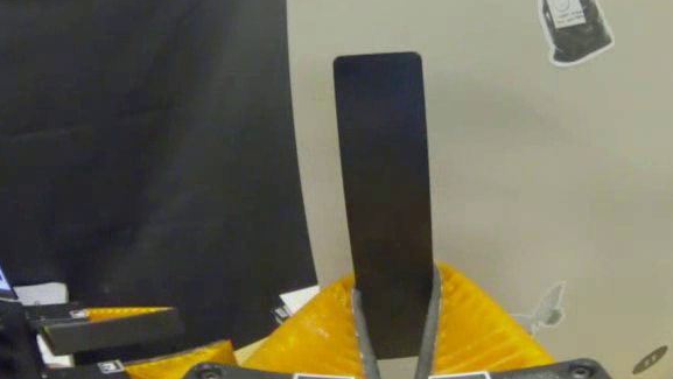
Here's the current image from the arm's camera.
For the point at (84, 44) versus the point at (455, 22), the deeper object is the point at (84, 44).
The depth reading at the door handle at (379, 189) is 4.5 inches.
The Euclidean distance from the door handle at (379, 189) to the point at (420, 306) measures 2.0 inches.
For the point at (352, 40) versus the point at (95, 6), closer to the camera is the point at (352, 40).
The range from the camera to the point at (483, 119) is 4.9 inches.
